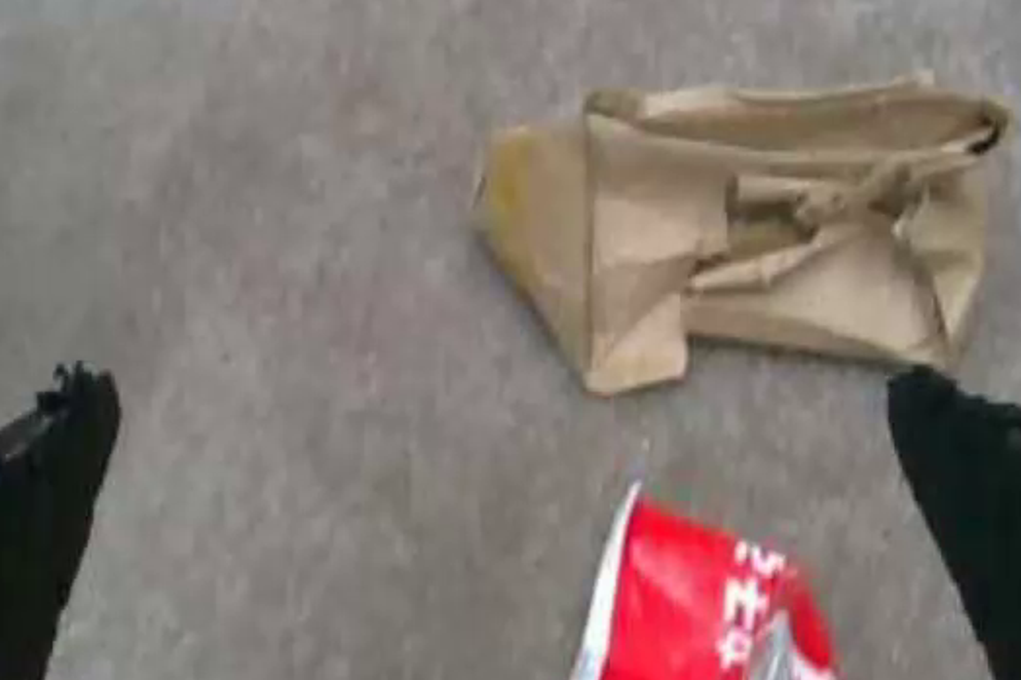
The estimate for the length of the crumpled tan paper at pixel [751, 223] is 16.8 cm.
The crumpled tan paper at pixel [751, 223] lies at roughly 33.4 cm from the camera.
